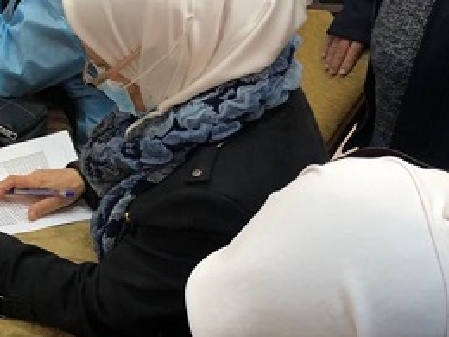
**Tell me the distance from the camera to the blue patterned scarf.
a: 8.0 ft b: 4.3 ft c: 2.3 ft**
b

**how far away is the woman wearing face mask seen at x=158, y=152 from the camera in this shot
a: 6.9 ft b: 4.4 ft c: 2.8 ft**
b

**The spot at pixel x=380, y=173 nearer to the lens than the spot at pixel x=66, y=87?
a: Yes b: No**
a

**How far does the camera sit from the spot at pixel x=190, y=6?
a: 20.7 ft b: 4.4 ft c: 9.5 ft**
b

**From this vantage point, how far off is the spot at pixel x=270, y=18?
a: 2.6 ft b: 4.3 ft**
b

